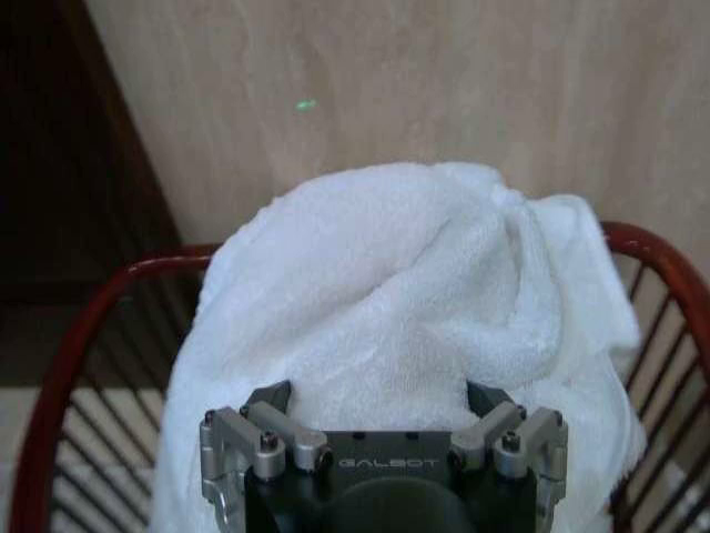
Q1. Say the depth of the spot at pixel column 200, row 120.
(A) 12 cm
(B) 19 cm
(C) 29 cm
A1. C

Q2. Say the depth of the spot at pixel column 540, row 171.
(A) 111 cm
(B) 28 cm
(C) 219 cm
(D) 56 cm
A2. B

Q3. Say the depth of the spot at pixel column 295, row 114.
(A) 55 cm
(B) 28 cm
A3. B

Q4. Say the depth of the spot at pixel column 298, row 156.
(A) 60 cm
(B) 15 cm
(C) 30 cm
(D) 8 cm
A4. C

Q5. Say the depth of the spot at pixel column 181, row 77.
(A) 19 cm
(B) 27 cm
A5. B

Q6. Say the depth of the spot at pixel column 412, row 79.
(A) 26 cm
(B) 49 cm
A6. A

